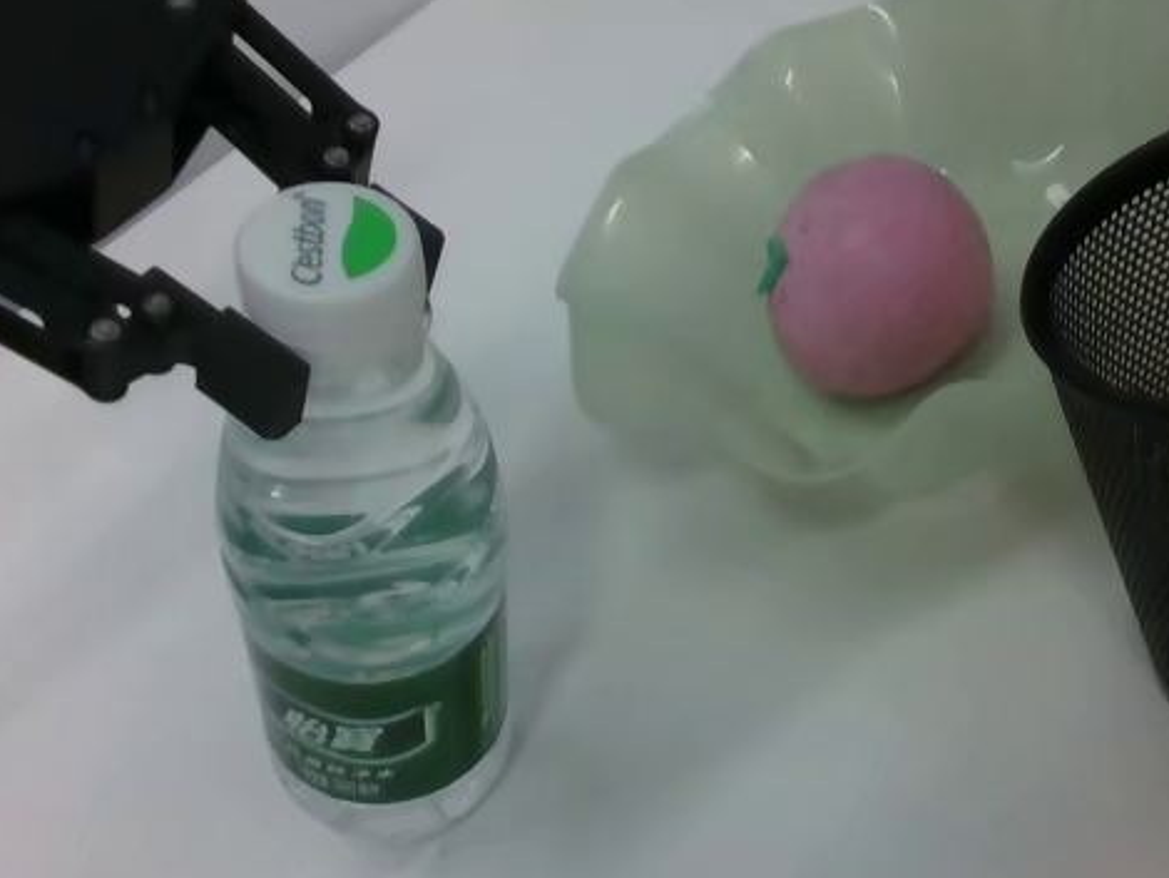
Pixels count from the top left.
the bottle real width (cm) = 5.7
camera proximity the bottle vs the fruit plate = bottle
